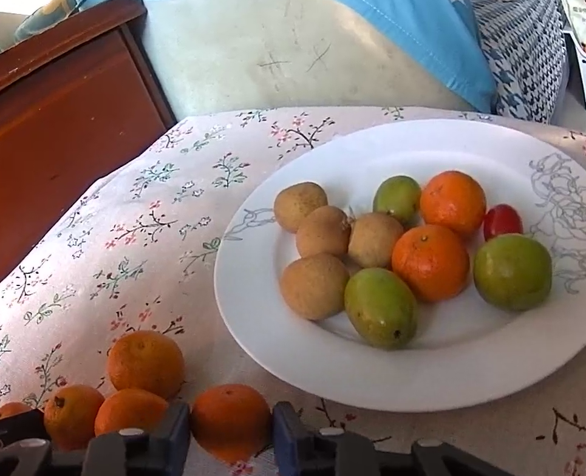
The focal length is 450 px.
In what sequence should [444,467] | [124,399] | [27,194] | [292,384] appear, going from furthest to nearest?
[27,194], [292,384], [124,399], [444,467]

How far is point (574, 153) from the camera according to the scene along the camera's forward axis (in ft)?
0.780

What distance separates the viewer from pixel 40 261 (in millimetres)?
325

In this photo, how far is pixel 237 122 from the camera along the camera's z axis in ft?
1.313

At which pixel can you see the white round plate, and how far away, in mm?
(557, 348), 139 mm

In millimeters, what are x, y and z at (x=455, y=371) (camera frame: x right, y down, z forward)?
(59, 45, 149)

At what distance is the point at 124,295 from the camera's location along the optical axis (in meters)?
0.260

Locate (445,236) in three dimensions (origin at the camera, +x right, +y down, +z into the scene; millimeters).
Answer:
(62, -2, 176)

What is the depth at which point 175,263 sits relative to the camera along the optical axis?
268 mm

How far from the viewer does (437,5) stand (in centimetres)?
27.1

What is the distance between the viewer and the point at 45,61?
1.093 feet

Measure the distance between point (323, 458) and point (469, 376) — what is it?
0.076 m

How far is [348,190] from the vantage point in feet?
0.862

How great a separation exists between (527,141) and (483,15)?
0.287 meters

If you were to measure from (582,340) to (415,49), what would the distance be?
0.753 feet

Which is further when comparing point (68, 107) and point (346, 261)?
point (68, 107)

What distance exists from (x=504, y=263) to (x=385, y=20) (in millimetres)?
209
